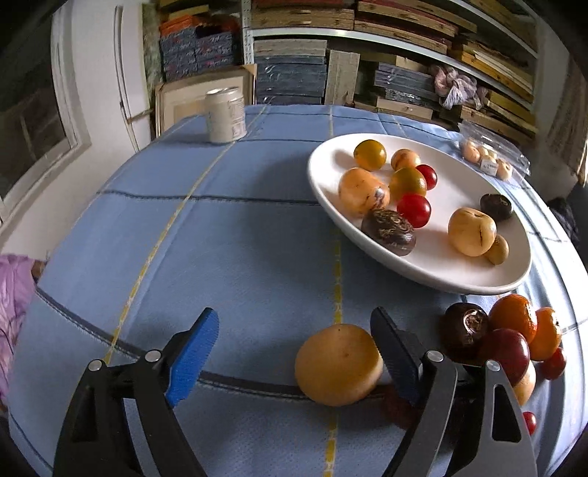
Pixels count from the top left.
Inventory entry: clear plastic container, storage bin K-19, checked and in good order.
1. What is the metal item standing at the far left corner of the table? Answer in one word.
Can
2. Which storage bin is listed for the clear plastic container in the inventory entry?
Bin K-19
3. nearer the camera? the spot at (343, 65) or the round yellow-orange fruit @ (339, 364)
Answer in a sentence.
The round yellow-orange fruit @ (339, 364) is closer to the camera.
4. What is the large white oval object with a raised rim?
It is a shallow bowl holding several round fruits.
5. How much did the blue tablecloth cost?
I can't tell from the photo.
